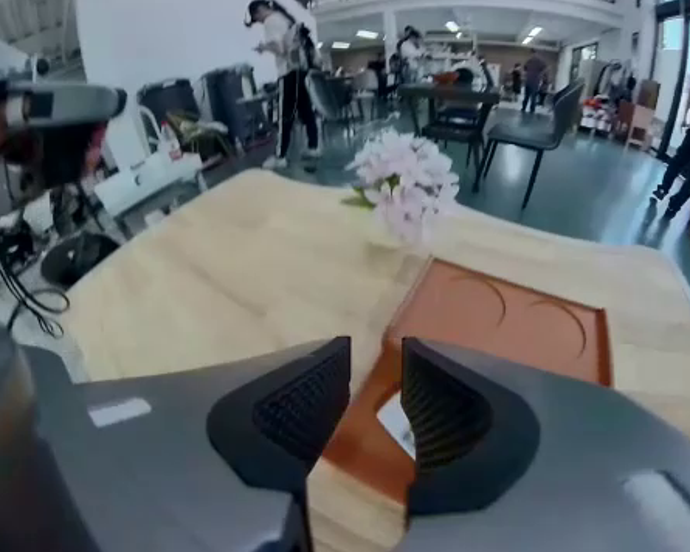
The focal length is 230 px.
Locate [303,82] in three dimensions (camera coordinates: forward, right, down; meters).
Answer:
(1.432, -0.378, -1.450)

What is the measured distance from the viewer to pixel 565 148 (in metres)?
1.781

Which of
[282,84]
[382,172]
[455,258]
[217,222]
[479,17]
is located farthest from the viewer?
[479,17]

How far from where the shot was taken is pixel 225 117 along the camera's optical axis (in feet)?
7.418

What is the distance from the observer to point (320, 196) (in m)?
0.605

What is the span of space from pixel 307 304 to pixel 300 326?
0.128ft

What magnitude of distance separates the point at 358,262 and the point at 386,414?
0.255 metres

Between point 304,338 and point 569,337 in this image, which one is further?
point 304,338

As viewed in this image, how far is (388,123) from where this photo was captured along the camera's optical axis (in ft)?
9.115

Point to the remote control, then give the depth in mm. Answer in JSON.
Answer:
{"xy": [394, 424], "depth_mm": 219}

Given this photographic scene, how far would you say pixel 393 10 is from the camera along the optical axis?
2.871 metres

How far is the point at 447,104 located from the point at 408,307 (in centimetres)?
199.6

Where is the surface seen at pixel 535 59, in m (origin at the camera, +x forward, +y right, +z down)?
(2.488, 3.796, -4.251)

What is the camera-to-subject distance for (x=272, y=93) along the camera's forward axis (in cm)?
160.6

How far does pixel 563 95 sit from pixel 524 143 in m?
0.341

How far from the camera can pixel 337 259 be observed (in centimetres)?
43.6

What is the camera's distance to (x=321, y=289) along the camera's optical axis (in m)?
0.394

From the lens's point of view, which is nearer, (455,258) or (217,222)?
(455,258)
